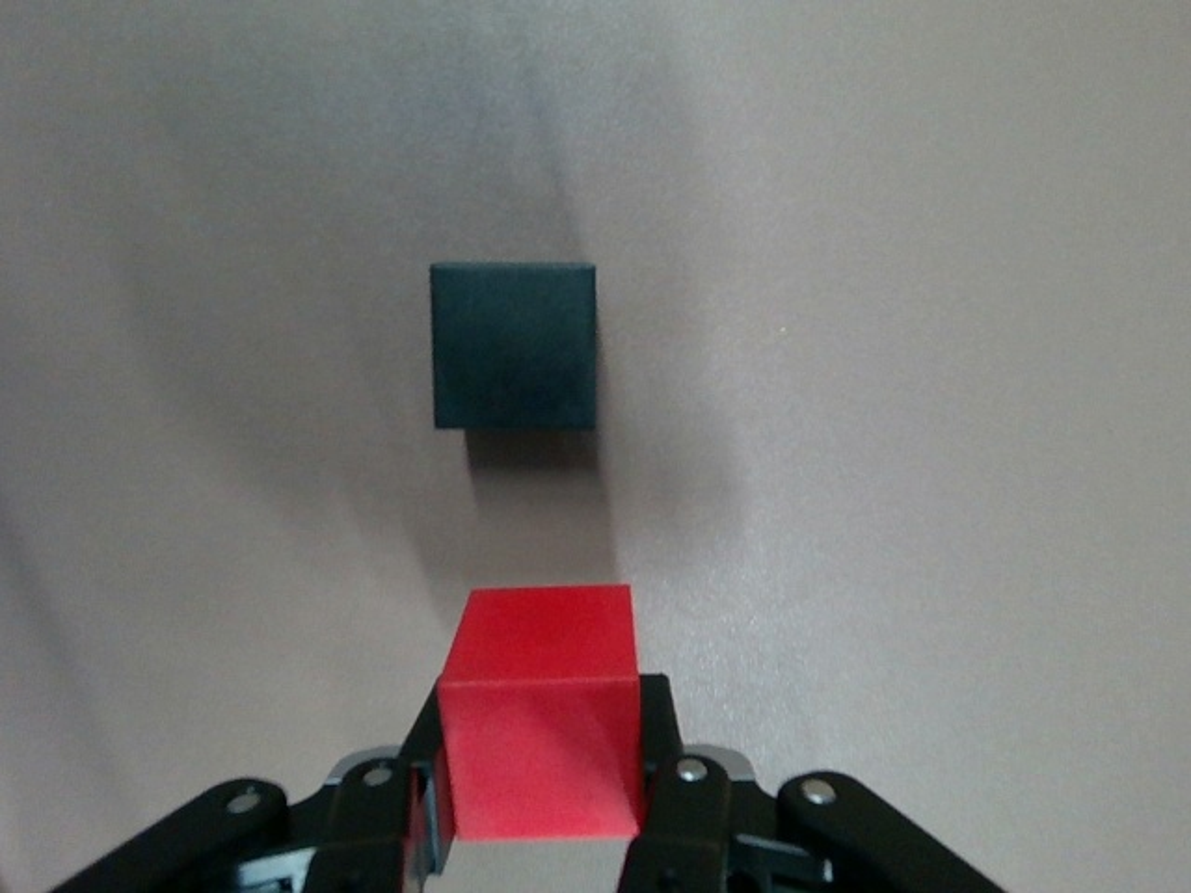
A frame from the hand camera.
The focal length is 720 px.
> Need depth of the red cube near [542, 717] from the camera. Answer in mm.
about 123mm
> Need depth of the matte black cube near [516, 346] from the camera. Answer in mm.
about 150mm
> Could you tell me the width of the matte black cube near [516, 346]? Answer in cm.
about 3.4cm
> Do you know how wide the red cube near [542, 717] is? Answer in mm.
about 35mm
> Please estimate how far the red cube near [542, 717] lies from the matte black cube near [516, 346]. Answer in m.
about 0.073m
